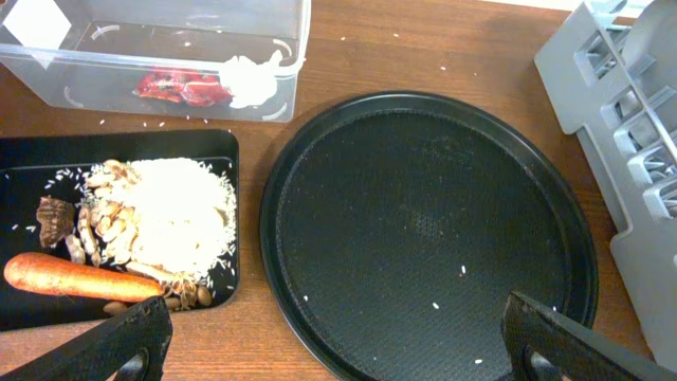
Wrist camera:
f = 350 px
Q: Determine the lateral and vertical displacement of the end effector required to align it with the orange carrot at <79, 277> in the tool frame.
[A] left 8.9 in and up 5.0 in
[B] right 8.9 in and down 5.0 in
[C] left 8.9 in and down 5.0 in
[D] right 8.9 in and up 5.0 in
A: [C]
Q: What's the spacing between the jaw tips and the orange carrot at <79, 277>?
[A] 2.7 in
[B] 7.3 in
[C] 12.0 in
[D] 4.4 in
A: [C]
